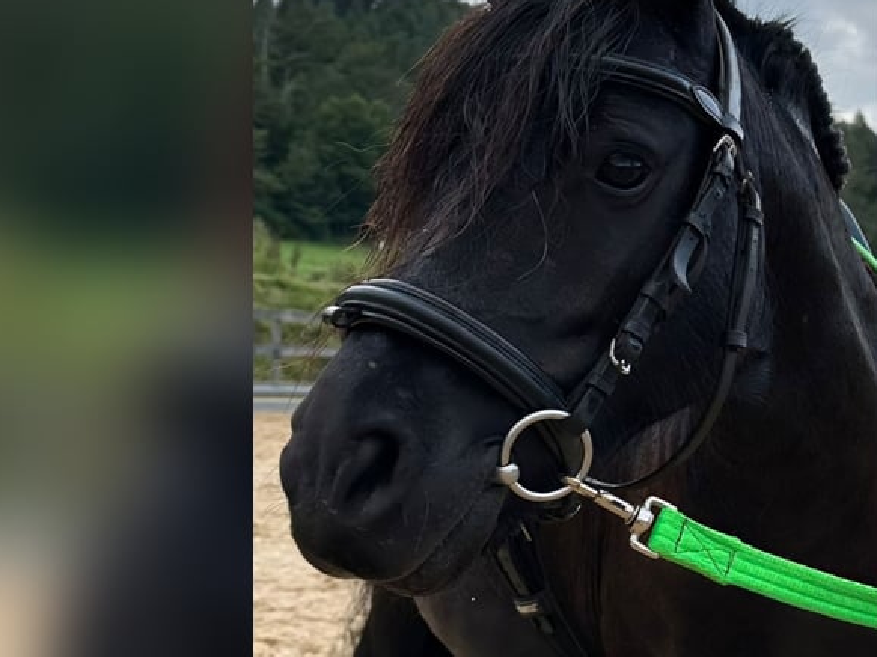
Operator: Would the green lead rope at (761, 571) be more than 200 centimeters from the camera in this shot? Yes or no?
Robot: no
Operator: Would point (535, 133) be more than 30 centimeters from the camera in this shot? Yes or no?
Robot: yes
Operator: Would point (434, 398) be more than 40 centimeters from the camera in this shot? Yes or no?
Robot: yes
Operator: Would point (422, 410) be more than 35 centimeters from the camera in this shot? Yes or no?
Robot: yes
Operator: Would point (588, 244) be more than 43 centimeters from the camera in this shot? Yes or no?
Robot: yes
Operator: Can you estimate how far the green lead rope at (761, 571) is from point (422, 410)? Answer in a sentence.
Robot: Between point (422, 410) and the green lead rope at (761, 571), the distance is 28.9 centimeters.
